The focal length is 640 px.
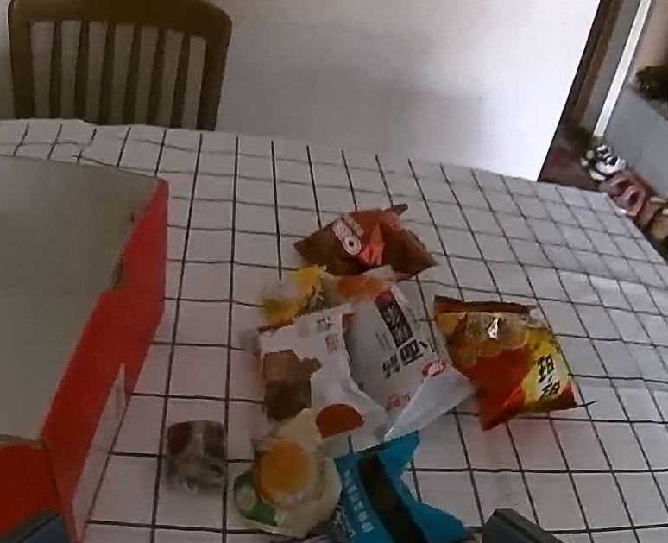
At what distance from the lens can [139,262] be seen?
13.50 inches

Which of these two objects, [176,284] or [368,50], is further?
[368,50]

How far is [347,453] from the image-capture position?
37.4cm

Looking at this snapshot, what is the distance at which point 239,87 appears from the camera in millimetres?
1266

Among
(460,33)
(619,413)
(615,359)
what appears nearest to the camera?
(619,413)

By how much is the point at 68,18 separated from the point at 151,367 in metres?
0.949

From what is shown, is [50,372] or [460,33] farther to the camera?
[460,33]

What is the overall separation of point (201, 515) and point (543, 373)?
0.224m

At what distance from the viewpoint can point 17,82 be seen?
1.131 meters

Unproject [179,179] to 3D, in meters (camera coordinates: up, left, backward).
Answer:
(0.086, 0.141, -0.581)

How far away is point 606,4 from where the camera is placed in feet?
9.204

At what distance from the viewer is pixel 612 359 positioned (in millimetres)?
501

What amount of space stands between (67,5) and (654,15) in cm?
269.0

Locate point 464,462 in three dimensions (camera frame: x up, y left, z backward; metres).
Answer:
(-0.116, -0.082, -0.382)

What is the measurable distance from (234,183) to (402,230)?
0.634 ft

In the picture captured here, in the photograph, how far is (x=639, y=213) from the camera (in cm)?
253.5

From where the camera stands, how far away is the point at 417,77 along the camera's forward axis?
4.286 feet

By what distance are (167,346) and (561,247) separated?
41.0 centimetres

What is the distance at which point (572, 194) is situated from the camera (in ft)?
2.425

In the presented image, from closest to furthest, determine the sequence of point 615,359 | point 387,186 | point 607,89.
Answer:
point 615,359
point 387,186
point 607,89

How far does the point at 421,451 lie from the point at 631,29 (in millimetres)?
2987

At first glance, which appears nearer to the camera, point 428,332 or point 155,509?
point 155,509

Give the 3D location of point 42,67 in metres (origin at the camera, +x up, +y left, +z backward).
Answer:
(0.417, 0.556, -1.134)
